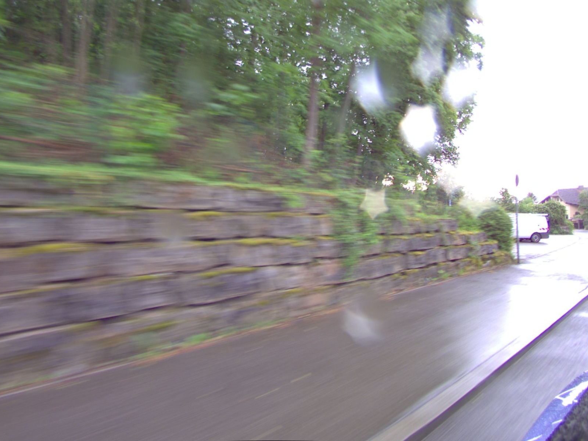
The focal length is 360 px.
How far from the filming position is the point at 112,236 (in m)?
3.71

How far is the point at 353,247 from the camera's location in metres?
6.33

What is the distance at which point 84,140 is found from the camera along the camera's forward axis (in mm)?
4561

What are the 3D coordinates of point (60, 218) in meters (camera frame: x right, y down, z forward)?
(-2.25, -0.02, 3.40)

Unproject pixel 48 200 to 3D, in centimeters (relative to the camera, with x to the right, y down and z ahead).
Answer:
(-233, -18, 334)

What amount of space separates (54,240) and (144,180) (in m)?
1.08

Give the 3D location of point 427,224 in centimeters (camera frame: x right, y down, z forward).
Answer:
(313, 9, 878)

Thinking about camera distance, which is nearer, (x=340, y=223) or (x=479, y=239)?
(x=340, y=223)

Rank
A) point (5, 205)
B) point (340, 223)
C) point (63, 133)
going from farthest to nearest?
point (340, 223)
point (63, 133)
point (5, 205)

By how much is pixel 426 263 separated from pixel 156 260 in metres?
6.25

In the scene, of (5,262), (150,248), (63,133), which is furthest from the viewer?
(63,133)

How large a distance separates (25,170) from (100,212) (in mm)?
736

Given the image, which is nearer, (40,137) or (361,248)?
(40,137)

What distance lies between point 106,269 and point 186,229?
39.2 inches

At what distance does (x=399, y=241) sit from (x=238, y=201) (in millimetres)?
4056

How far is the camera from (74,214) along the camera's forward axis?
3.50 m

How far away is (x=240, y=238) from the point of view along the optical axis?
16.0ft

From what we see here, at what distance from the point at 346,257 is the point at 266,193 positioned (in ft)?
6.47

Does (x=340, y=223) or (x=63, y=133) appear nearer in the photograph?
(x=63, y=133)

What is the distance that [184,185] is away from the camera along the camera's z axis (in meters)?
4.46

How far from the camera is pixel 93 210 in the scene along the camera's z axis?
3.61m

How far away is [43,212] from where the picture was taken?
3.29m

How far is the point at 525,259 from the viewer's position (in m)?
12.4
